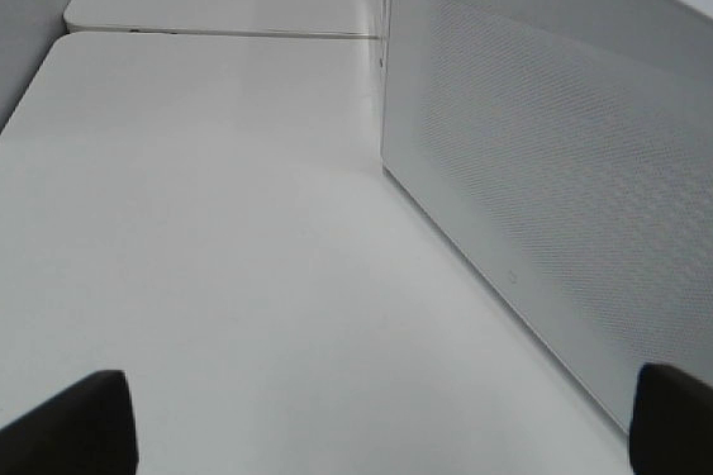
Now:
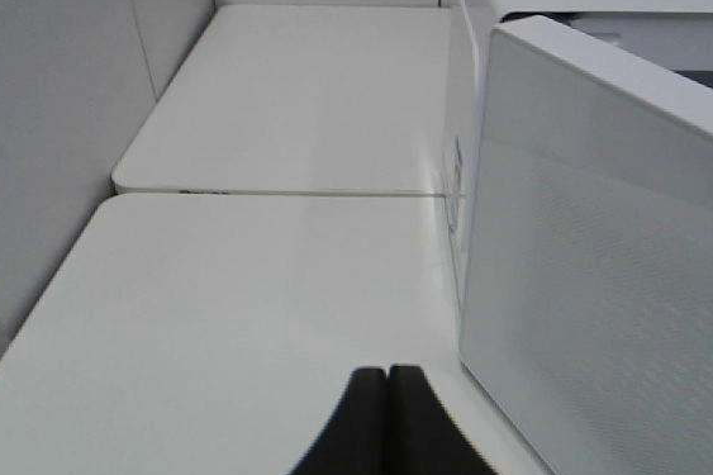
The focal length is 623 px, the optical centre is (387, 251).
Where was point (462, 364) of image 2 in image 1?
[384, 168]
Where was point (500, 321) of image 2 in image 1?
[410, 121]
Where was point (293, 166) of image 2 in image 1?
[236, 9]
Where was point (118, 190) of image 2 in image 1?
[70, 29]
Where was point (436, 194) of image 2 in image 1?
[370, 36]
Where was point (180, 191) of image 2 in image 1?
[130, 30]
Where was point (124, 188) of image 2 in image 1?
[76, 26]
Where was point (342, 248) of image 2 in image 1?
[284, 81]
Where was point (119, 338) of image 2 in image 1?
[88, 151]
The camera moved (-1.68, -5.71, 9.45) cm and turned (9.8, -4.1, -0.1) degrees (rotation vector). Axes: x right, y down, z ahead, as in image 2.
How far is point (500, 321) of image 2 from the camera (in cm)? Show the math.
Same point in image 1: (410, 121)
Lens distortion: small
Without the rotation = (410, 121) rotated by (-9.8, 4.1, 0.1) degrees = (454, 229)
Parallax in y = 229 - 321 = -92 px
Pixels from centre = 229 - 251 = -22 px
Depth = (focal length * move down - pixels from centre * move ahead) / parallax = (623 * (-5.71) - (-22) * 9.45) / (-92) = (-3557.33 - (-207.9)) / (-92) = -3349.43 / (-92) = 36.4 cm
